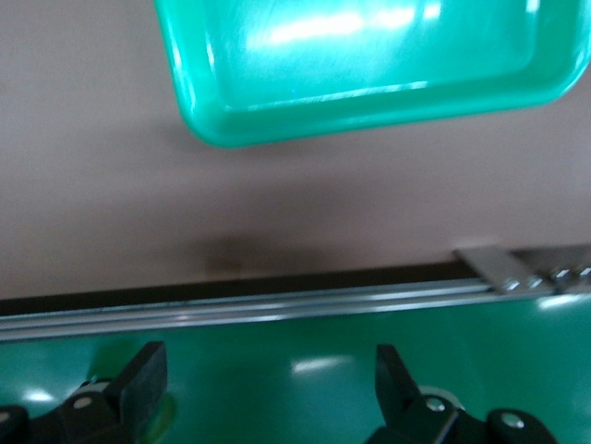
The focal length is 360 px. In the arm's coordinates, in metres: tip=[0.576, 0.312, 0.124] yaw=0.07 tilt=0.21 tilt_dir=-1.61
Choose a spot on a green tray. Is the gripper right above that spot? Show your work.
Green tray: at (268, 71)
Where the gripper would land: (286, 247)
Offset right in the image ≈ -0.009 m
Offset up in the image ≈ 0.129 m
Image right, in the arm's axes = (cos(yaw), sin(yaw)) = (cos(0.07), sin(0.07)) = (0.998, 0.070)
Image up, in the arm's axes = (-sin(yaw), cos(yaw)) = (-0.070, 0.998)
Move = offset right · image right + offset up · image up = -0.009 · (0.998, 0.070) + 0.129 · (-0.070, 0.998) = (-0.018, 0.128) m
New position = tip + move = (0.576, 0.312) + (-0.018, 0.128) = (0.558, 0.440) m
Length of the move = √((-0.018)² + 0.128²) = 0.129 m
Lined up (within 0.02 m)? 0.129 ≥ 0.02, so no
